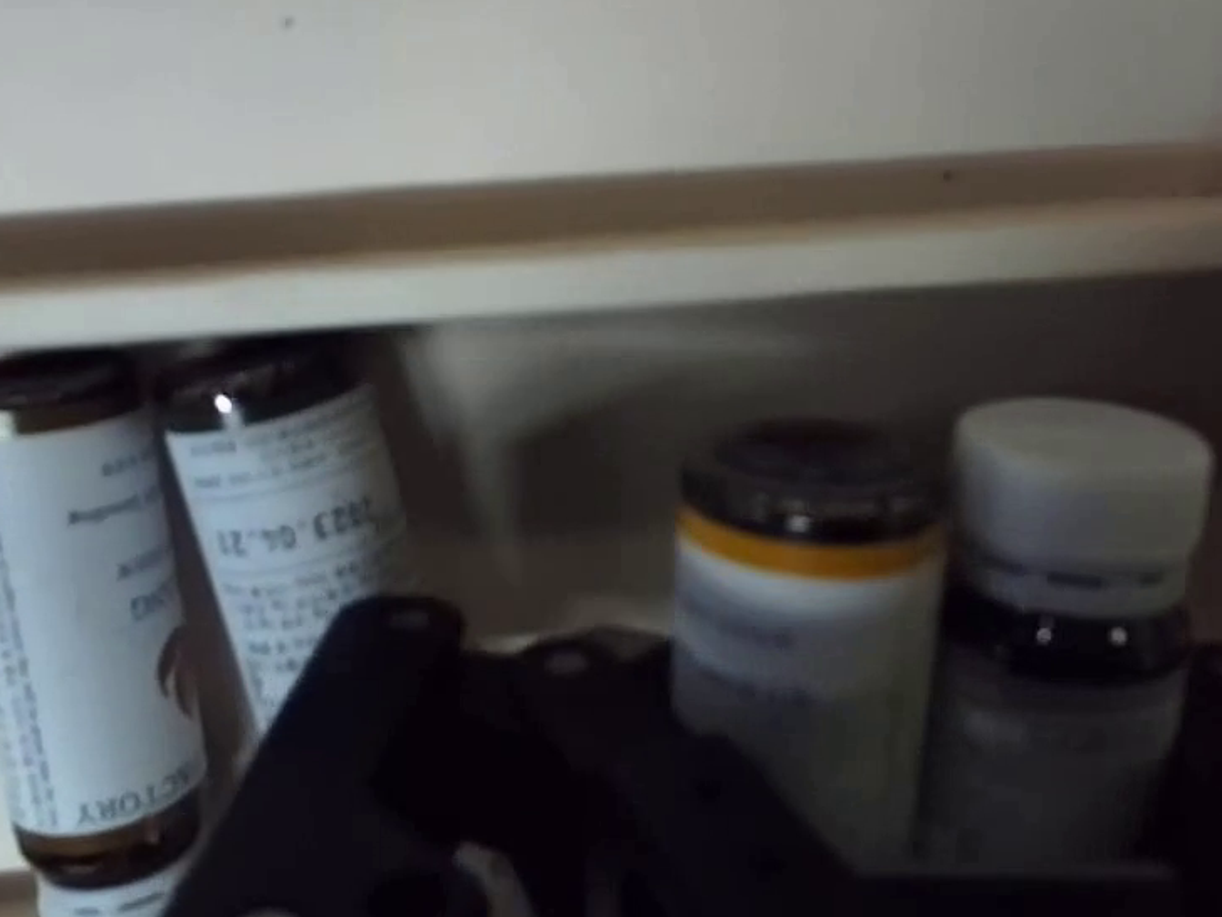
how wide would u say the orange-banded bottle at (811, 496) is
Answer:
2.5 centimetres
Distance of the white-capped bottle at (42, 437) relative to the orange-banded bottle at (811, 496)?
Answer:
8.5 centimetres
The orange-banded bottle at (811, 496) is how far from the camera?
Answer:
11.2 centimetres
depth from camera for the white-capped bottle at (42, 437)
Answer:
13.6 centimetres
